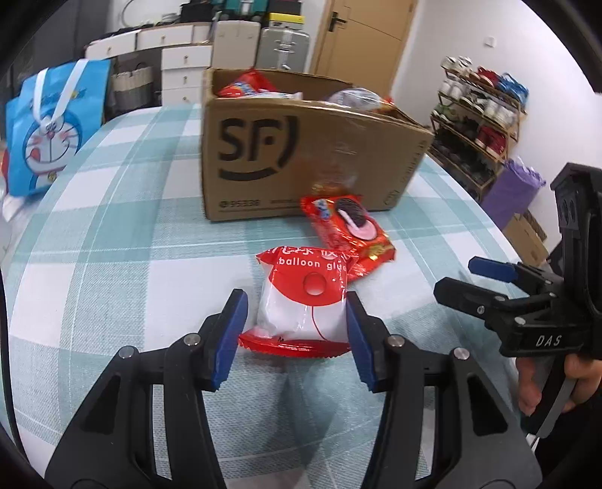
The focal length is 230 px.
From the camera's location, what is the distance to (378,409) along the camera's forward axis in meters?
0.108

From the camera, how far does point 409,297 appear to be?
0.175 metres

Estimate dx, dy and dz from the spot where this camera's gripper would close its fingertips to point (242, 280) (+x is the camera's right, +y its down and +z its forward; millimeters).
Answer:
(-36, -3, 27)

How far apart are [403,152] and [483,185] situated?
1568mm

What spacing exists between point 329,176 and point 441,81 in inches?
98.49

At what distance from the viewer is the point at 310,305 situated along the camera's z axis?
0.363 ft

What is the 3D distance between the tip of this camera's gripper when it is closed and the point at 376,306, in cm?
7.3

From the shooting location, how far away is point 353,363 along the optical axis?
0.425 feet

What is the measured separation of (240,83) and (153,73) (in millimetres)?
1846

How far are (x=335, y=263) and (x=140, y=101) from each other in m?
1.938

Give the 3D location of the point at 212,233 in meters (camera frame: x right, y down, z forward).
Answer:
(-0.067, -0.002, 0.182)

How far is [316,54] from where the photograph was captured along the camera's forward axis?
177.2 cm

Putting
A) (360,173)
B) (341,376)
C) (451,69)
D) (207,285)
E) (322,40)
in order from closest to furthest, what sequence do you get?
(341,376) → (207,285) → (360,173) → (451,69) → (322,40)

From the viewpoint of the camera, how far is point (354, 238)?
17.1 cm

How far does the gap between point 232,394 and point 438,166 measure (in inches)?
21.34

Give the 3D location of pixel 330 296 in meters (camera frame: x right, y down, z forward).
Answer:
(0.018, 0.030, 0.113)

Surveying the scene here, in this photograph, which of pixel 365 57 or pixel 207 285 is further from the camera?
pixel 365 57

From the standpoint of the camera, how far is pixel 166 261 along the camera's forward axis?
154 mm

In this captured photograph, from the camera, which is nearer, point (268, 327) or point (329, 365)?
point (268, 327)

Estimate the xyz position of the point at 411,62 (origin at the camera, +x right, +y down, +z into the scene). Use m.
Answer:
(1.360, -2.022, 1.868)

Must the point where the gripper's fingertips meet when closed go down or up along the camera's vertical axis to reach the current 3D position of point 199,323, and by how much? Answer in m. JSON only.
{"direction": "down", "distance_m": 0.020}

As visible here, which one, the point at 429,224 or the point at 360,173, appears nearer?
the point at 360,173

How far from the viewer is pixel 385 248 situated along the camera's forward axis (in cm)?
17.6

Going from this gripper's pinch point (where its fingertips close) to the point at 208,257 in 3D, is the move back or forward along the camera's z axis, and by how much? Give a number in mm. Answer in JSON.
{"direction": "forward", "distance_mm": 35}

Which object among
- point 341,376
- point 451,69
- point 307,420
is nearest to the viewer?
point 307,420

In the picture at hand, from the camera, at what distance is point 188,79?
4.110ft

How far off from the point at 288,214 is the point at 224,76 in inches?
7.13
